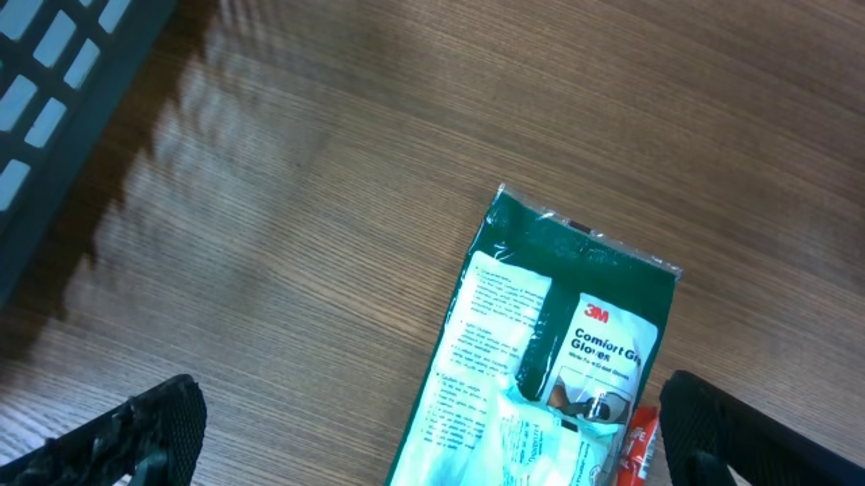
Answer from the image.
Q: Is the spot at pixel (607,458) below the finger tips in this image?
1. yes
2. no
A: 1
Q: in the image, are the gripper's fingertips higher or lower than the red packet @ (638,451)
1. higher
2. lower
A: 1
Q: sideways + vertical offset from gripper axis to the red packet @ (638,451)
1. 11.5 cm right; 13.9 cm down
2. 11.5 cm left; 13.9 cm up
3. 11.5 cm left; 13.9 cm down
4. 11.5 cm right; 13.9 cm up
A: 1
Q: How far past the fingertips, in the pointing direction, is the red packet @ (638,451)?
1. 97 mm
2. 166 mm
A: 1
